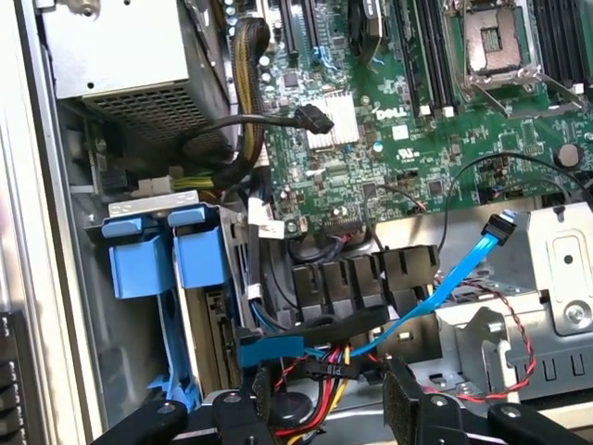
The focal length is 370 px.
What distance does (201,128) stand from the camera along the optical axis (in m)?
0.234

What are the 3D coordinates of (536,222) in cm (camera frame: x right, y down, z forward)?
(16.1, -0.3, 24.1)

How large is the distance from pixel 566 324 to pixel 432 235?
0.413 feet

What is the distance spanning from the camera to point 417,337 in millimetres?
239

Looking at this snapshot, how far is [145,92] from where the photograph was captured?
0.175 metres

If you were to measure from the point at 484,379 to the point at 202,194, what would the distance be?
213 millimetres

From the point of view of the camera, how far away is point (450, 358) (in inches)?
9.47

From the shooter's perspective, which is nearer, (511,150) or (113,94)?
(113,94)

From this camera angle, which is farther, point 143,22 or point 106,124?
point 106,124

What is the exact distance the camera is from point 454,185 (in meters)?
0.324

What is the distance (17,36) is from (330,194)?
0.752 feet

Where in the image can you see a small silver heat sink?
(334, 120)

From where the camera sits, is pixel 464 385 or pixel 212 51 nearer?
pixel 464 385

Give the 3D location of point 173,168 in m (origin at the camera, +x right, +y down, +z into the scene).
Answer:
(-0.102, -0.049, 0.305)

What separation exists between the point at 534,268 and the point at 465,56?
0.192 metres

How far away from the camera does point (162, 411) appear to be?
0.092m

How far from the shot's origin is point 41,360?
1.088 feet

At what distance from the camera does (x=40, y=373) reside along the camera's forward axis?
330mm

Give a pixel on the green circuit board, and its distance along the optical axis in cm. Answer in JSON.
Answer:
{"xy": [416, 148], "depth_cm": 32.4}
